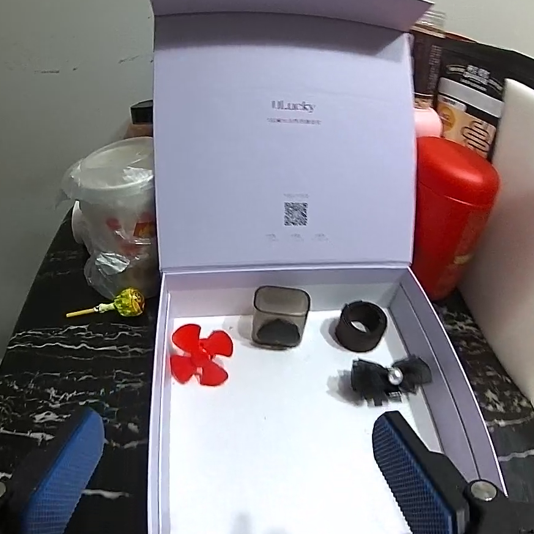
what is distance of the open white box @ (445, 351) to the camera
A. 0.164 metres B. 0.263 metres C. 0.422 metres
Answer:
B. 0.263 metres
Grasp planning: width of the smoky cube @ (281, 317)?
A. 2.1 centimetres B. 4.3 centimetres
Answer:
B. 4.3 centimetres
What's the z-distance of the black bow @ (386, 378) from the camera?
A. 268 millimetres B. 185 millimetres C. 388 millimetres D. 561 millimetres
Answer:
A. 268 millimetres
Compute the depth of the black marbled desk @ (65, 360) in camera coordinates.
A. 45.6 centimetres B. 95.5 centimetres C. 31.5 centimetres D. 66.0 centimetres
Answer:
C. 31.5 centimetres
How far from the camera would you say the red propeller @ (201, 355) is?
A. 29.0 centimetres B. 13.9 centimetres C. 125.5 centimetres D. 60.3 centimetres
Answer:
A. 29.0 centimetres
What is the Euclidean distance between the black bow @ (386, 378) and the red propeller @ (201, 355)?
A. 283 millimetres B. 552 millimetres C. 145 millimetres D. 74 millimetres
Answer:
C. 145 millimetres
